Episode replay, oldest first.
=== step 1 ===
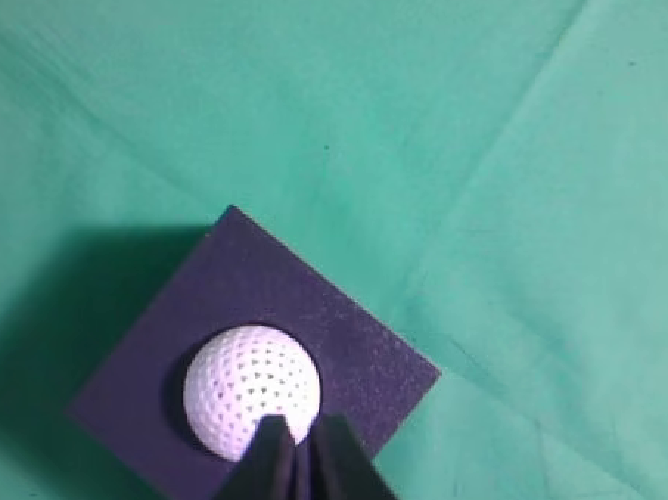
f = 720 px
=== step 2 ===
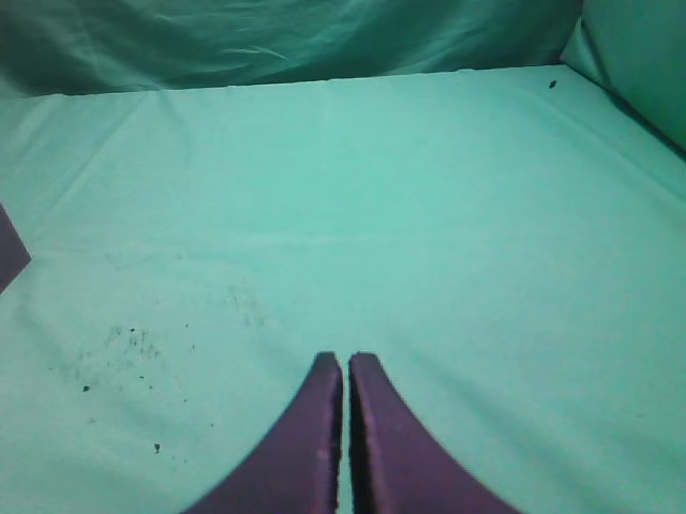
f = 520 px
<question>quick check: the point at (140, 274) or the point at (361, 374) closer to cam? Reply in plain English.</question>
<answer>The point at (361, 374) is the nearer one.</answer>
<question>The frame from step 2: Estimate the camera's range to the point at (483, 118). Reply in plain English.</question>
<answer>Roughly 56 centimetres from the viewpoint.</answer>
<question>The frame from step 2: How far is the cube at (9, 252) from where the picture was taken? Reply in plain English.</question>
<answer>I'd say 39 centimetres.</answer>
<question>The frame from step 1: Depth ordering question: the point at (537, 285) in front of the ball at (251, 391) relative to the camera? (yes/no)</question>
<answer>no</answer>
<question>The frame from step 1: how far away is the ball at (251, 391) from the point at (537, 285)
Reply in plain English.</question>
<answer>About 15 centimetres, straight-line.</answer>
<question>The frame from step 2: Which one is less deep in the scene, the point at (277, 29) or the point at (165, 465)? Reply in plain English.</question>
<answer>Should be the point at (165, 465).</answer>
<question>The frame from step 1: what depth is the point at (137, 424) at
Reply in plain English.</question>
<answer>22 centimetres from the camera.</answer>
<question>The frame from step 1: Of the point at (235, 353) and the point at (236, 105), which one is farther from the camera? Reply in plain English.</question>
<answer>The point at (236, 105).</answer>
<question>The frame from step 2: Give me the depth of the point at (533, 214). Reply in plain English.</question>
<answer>Looks like 41 centimetres.</answer>
